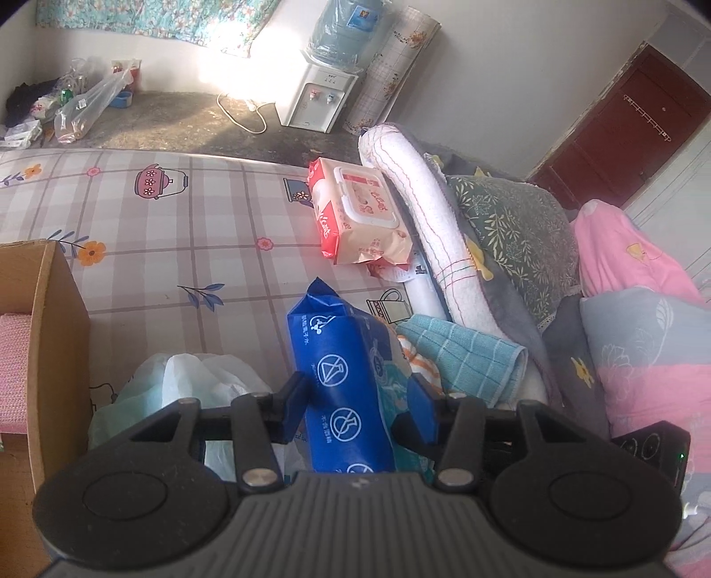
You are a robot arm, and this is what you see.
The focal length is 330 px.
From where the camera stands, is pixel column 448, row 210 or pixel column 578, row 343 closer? pixel column 448, row 210
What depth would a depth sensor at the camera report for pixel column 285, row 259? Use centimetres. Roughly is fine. 39 cm
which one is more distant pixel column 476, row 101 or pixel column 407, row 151 pixel column 476, row 101
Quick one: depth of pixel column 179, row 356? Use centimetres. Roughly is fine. 18 cm
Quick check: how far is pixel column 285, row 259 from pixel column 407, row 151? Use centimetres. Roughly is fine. 26 cm
